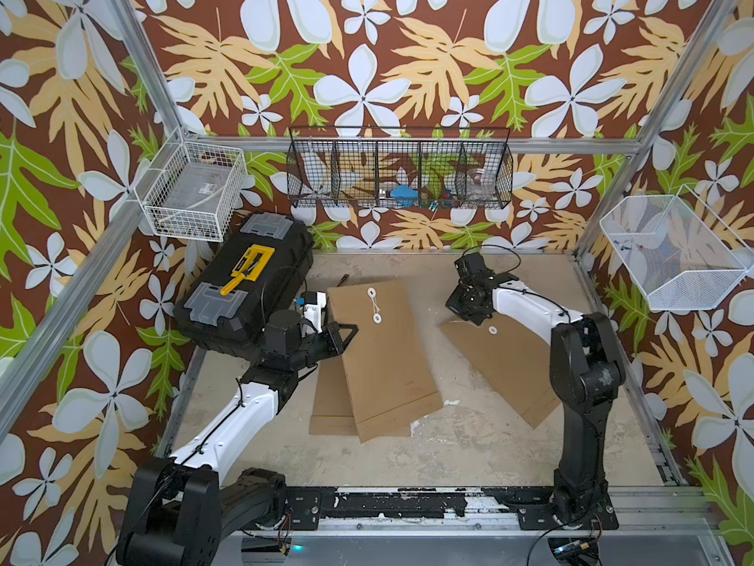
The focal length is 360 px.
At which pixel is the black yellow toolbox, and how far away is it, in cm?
(221, 311), 85.7 cm
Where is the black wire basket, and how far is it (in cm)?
(356, 179), 101.0 cm
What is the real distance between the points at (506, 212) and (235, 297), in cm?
83.7
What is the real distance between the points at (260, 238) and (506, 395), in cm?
78.5
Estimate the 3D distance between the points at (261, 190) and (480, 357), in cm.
79.5
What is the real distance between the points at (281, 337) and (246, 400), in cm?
11.7
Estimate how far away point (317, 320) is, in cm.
74.1
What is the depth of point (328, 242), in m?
1.250
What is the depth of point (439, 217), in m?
1.180
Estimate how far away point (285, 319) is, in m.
0.655
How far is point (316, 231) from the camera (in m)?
1.215
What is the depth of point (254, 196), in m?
1.095
